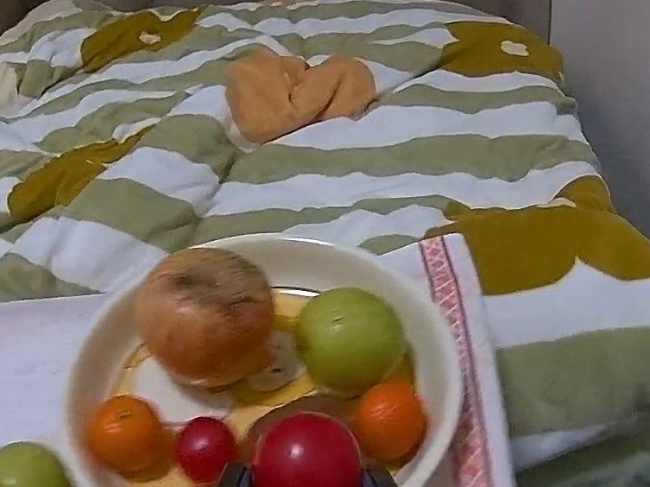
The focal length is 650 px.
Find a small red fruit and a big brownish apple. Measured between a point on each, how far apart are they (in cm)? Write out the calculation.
Small red fruit: at (203, 446), depth ≈ 29.4 cm
Big brownish apple: at (203, 317), depth ≈ 30.0 cm
Difference in the image plane ≈ 6.0 cm
Depth difference = 30.0 - 29.4 = 0.6 cm
Total distance = sqrt(difference in the image plane^2 + depth difference^2) = sqrt(6.0^2 + 0.6^2) = 6.0 cm
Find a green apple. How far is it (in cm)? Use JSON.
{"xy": [22, 485], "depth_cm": 26.6}
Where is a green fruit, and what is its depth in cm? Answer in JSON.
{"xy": [352, 330], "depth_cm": 30.5}
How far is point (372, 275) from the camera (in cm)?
35.9
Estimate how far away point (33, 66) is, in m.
1.038
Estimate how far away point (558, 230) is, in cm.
53.4
